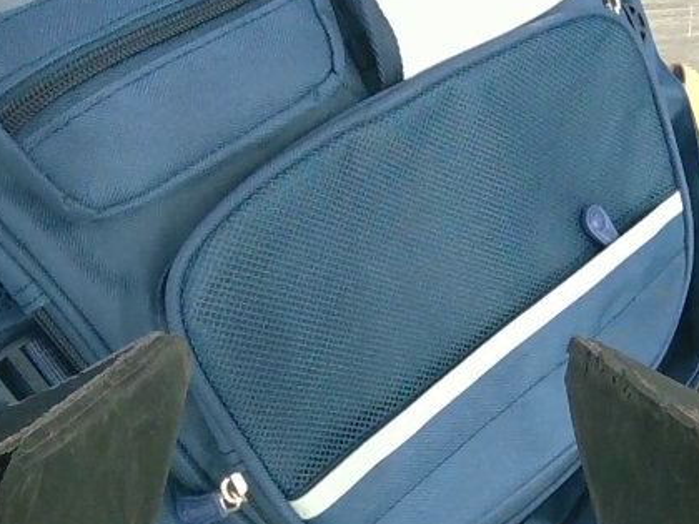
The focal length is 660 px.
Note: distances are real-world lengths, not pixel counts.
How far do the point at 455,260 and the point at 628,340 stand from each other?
0.096 m

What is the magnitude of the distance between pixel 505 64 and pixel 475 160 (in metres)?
0.042

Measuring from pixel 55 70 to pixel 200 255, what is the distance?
66mm

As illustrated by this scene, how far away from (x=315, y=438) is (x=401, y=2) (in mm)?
158

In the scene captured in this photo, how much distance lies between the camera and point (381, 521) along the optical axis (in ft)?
0.752

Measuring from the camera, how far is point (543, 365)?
257 mm

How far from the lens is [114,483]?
0.366 feet

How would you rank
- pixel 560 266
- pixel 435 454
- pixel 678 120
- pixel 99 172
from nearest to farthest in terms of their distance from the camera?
pixel 99 172 < pixel 435 454 < pixel 560 266 < pixel 678 120

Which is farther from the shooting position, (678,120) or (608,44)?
(678,120)

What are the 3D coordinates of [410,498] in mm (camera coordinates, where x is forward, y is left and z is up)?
(233, -22, -85)

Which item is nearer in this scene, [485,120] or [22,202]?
[22,202]

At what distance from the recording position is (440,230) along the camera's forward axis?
24.2 centimetres

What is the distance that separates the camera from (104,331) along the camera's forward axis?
0.703ft

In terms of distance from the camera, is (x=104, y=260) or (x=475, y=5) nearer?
(x=104, y=260)

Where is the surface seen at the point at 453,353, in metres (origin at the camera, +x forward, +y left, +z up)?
(0.243, -0.039, -0.034)

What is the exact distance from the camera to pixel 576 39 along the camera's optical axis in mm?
273

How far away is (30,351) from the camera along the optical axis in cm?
22.7

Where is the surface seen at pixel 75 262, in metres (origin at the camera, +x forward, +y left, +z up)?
(0.210, 0.086, 0.000)

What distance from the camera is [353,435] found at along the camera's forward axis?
226 mm

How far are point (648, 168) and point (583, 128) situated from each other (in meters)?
0.045

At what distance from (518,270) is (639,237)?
0.070m

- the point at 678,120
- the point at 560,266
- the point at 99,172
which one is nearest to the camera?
the point at 99,172

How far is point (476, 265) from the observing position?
0.813ft
